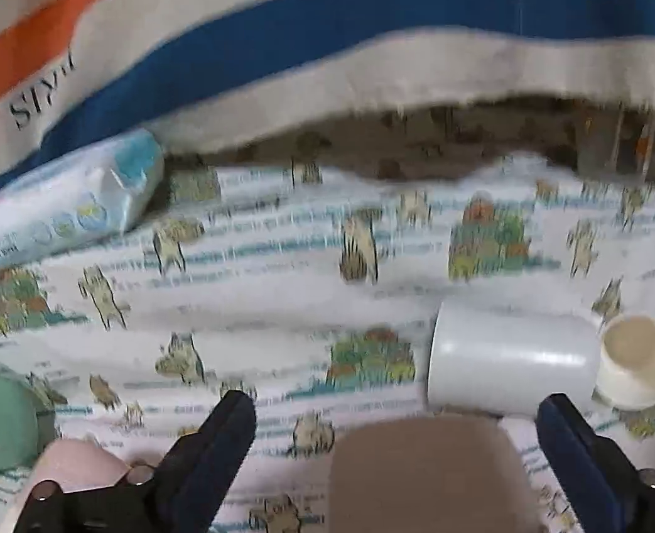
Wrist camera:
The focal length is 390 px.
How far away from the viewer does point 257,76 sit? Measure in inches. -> roughly 10.7 inches
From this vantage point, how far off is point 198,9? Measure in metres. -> roughly 0.241 metres
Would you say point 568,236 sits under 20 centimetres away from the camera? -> no
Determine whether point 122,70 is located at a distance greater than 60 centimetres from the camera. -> no
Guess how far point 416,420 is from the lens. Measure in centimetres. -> roughly 13.1 centimetres
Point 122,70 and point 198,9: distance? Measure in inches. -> roughly 3.4 inches
